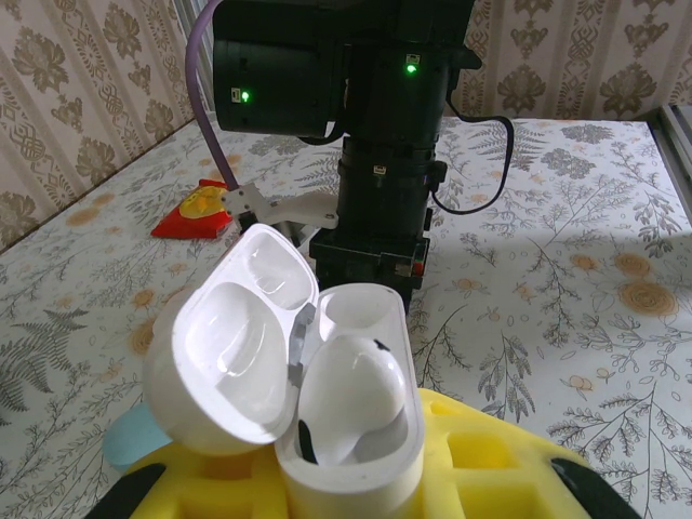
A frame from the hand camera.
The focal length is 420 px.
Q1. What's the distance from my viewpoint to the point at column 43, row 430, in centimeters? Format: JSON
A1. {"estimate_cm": 29.7}

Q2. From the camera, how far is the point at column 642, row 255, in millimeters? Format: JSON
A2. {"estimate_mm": 365}

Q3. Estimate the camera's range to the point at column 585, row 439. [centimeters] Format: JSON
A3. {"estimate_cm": 25.2}

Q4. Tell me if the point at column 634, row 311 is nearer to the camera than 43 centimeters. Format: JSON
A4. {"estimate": true}

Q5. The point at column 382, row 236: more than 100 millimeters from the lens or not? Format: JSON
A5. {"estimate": true}

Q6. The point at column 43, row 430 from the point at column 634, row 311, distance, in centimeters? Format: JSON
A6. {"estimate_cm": 44.4}

